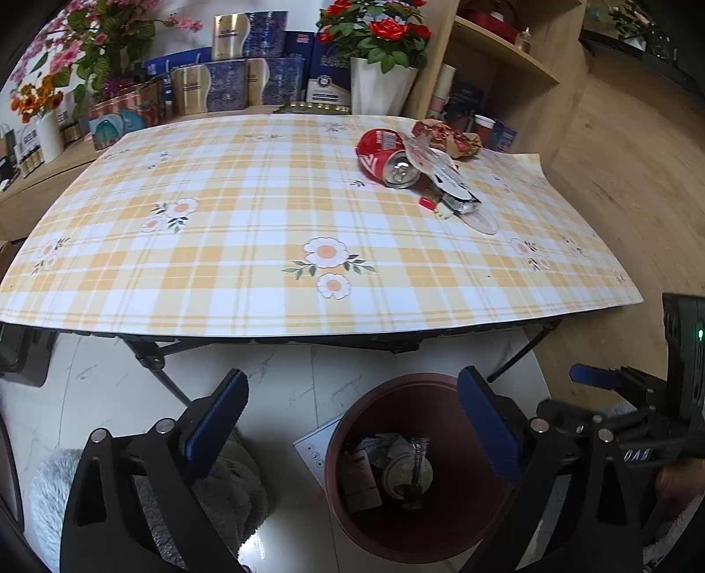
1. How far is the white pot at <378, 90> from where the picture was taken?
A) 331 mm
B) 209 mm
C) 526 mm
C)
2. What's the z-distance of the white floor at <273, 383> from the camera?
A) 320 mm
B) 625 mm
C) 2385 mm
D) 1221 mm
B)
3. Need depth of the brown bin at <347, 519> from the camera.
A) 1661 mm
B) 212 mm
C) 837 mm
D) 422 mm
B)
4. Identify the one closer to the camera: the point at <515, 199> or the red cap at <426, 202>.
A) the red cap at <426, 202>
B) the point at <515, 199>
A)
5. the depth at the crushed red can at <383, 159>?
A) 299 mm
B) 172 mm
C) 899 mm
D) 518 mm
A)
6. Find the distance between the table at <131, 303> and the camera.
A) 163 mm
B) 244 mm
A)
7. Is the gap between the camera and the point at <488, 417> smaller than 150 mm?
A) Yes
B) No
A)
